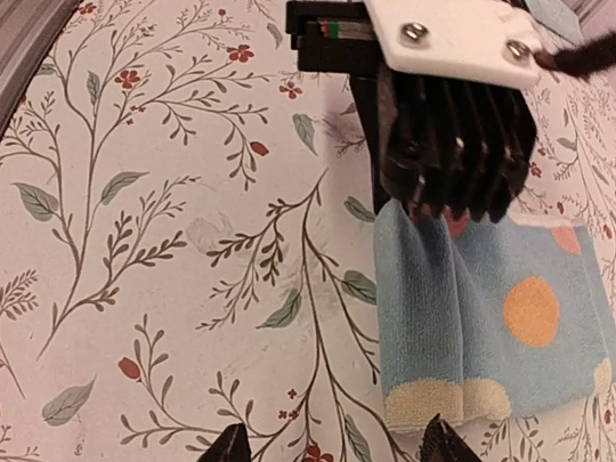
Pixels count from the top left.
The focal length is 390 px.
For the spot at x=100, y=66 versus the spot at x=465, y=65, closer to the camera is the spot at x=465, y=65.
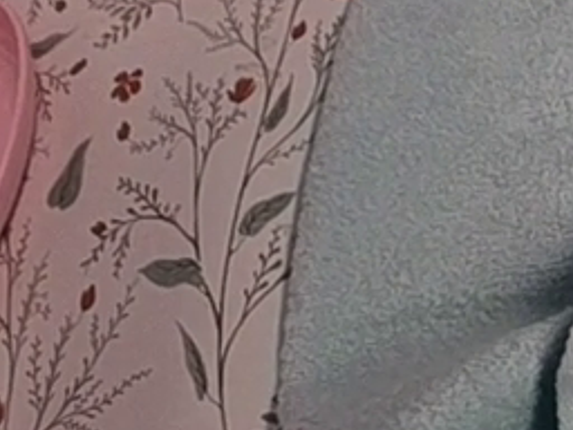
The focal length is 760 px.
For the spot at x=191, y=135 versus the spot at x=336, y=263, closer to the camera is the spot at x=336, y=263.
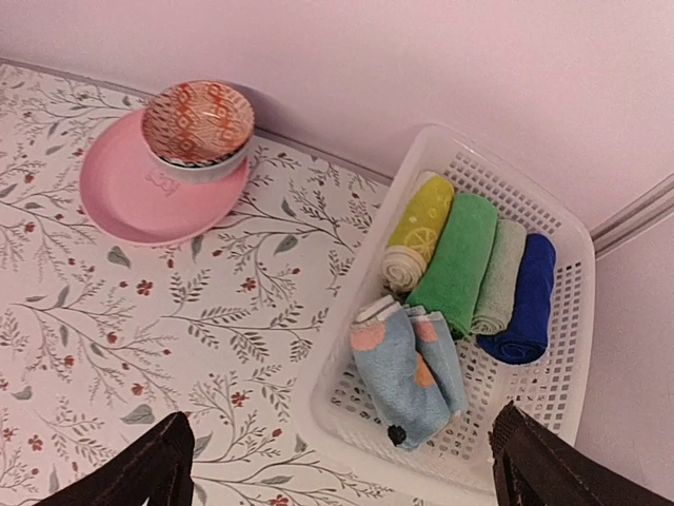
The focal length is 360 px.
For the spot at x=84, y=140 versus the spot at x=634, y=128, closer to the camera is the spot at x=634, y=128.
